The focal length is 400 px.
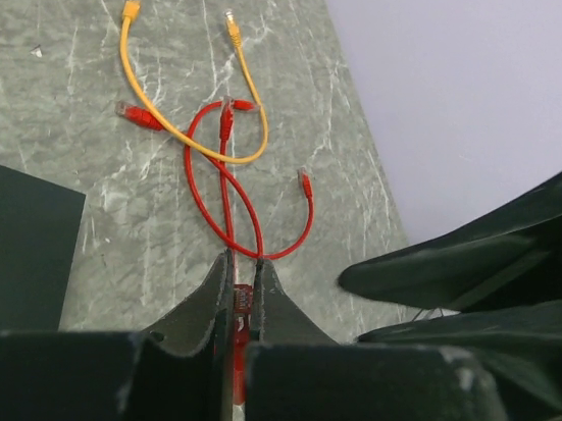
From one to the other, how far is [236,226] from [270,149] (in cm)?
13.5

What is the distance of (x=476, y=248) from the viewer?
0.500 ft

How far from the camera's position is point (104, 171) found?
0.32 metres

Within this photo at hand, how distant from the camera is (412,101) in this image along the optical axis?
29.65 inches

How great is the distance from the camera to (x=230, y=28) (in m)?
0.50

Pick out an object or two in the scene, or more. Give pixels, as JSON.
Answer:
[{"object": "small red-booted plug", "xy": [242, 303]}]

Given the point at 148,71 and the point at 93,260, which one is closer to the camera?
the point at 93,260

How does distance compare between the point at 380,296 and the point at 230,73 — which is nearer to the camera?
the point at 380,296

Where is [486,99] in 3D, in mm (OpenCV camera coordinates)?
(344, -187, 682)

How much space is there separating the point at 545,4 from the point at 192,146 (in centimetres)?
59.2

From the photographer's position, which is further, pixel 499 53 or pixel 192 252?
pixel 499 53

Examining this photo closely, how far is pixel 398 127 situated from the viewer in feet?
2.54

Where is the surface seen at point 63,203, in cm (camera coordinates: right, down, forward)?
(-14.9, -0.5, 26.6)

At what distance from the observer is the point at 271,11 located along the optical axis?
0.62 meters

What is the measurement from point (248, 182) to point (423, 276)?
0.32 metres

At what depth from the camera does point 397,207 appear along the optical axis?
0.80m

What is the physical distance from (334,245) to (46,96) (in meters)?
0.39

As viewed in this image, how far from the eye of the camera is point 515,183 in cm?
67.4
